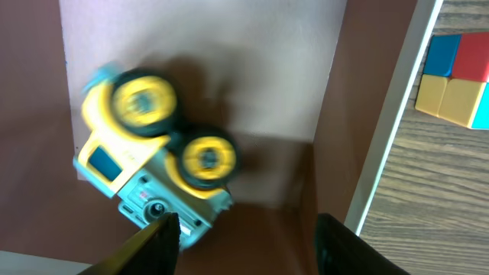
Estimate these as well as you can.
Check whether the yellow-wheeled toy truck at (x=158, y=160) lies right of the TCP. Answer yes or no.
no
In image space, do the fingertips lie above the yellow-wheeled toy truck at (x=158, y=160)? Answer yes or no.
no
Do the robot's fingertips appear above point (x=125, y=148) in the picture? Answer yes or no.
no
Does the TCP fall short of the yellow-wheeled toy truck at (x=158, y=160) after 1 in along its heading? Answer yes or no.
yes
